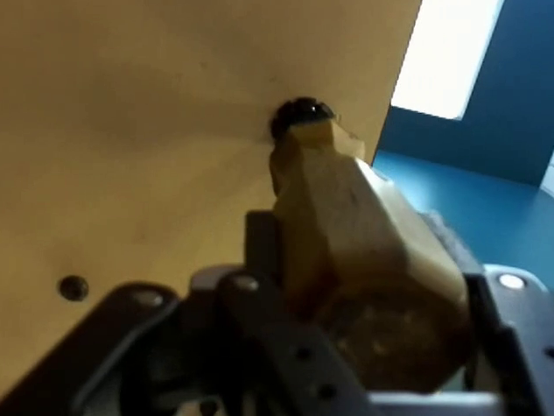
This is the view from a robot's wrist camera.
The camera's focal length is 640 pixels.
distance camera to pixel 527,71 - 347.0cm
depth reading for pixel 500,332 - 11.2cm
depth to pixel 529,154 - 363.3cm
